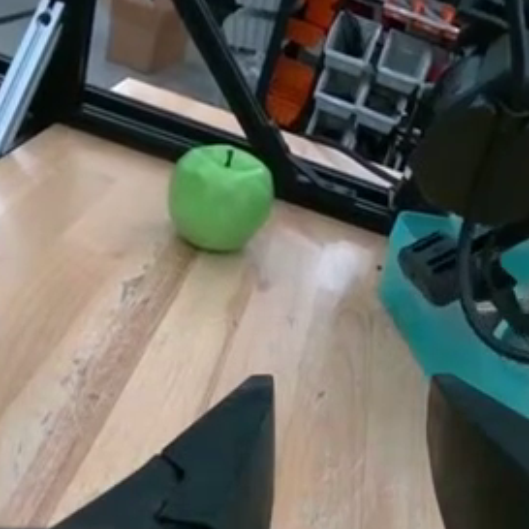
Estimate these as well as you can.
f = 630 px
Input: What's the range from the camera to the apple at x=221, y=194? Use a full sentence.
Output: The camera is separated from the apple at x=221, y=194 by 453 millimeters.
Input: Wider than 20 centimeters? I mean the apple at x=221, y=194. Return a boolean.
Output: False
